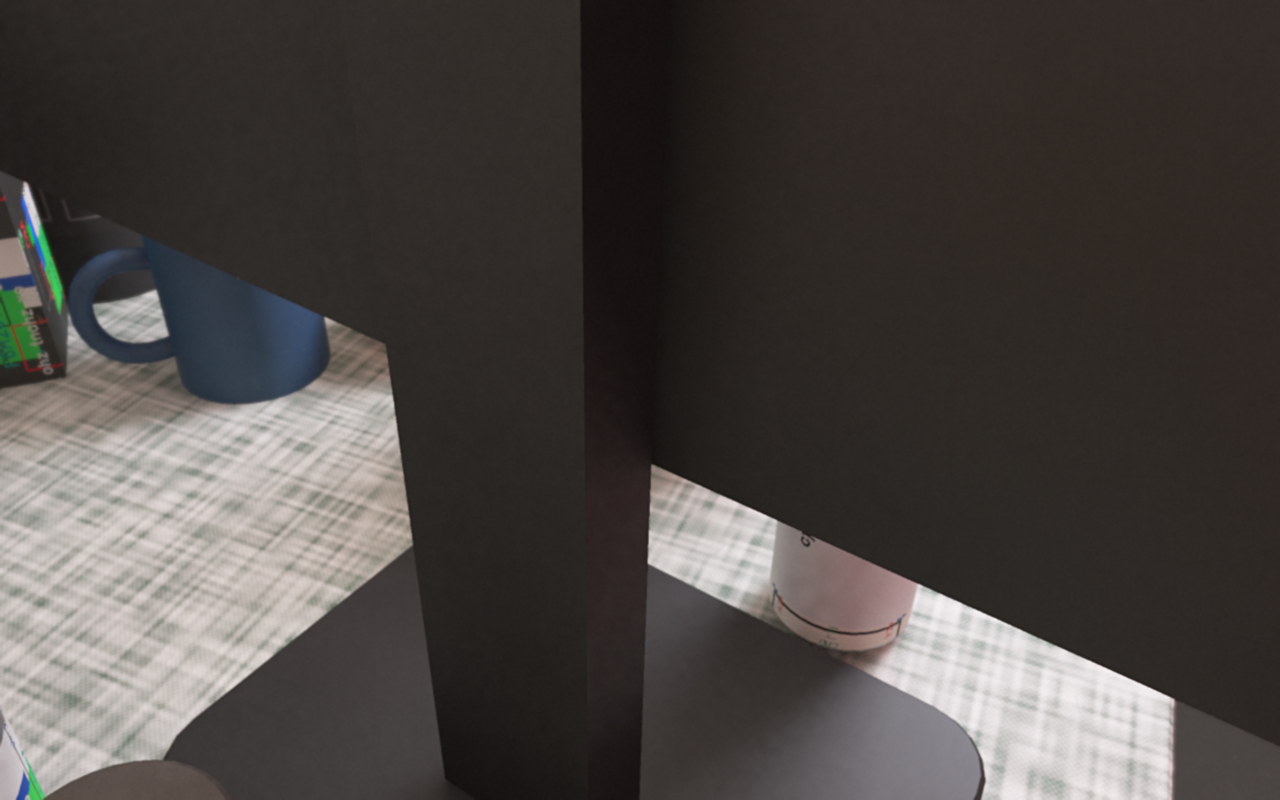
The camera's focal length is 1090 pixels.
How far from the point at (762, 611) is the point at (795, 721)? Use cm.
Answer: 5.8 centimetres
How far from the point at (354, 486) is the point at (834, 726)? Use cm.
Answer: 22.3 centimetres
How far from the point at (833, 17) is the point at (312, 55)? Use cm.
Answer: 13.2 centimetres
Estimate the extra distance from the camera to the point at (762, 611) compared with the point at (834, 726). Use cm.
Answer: 5.4 centimetres
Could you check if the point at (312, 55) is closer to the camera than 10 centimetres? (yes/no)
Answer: no
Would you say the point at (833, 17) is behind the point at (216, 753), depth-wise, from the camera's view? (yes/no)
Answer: no
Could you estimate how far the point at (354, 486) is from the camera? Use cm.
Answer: 45.8 centimetres
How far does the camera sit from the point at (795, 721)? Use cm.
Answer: 35.3 centimetres
